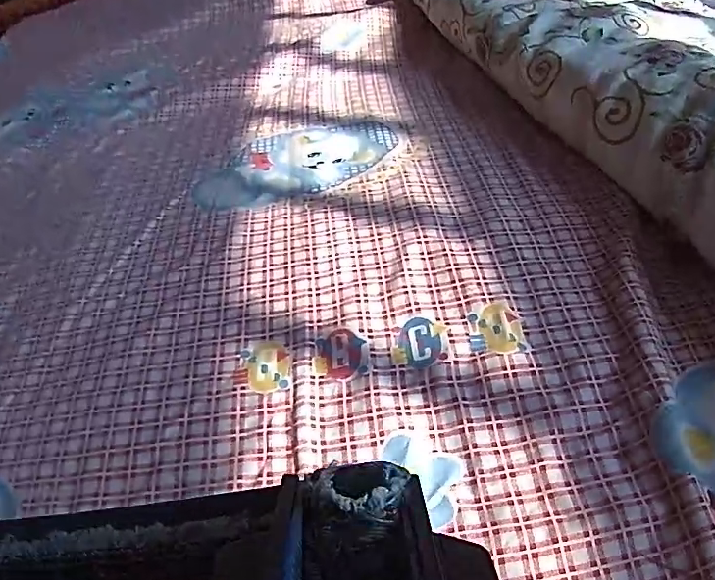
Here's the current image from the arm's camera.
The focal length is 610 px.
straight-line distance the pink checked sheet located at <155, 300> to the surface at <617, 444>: 304 millimeters
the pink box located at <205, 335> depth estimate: pink box not visible
